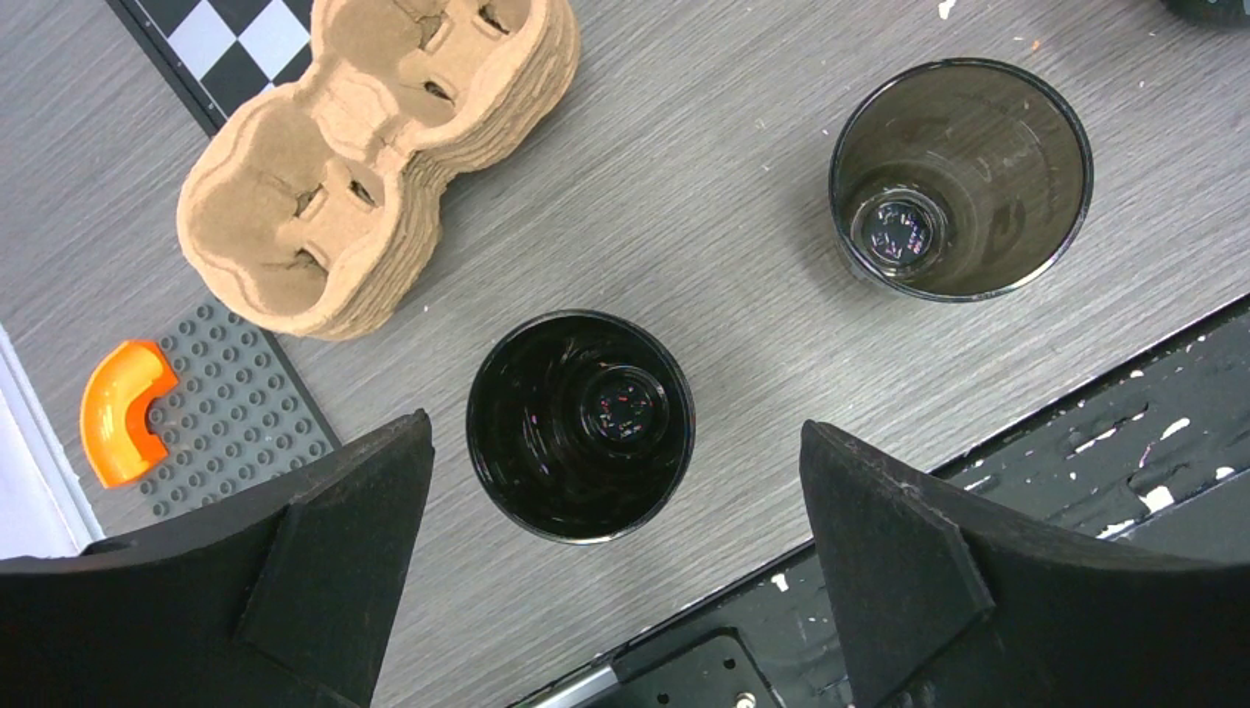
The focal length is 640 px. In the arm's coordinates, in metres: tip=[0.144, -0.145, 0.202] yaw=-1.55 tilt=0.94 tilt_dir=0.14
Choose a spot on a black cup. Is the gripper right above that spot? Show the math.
Black cup: at (580, 397)
Going straight down, the gripper lands at: (678, 413)
Gap right in the image ~ -0.050 m
Gap up in the image ~ 0.008 m
Image right, in the arm's axes = (cos(yaw), sin(yaw)) = (cos(-1.55), sin(-1.55)) = (0.021, -1.000)
Image up, in the arm's axes = (-sin(yaw), cos(yaw)) = (1.000, 0.021)
Move = gap right * image right + gap up * image up = -0.050 * (0.021, -1.000) + 0.008 * (1.000, 0.021) = (0.007, 0.050) m
New position = tip + move = (0.144, -0.145) + (0.007, 0.050) = (0.151, -0.095) m
Distance to move = sqrt(0.007**2 + 0.050**2) = 0.050 m
Lined up (within 0.02 m)? 0.050 >= 0.02, so no
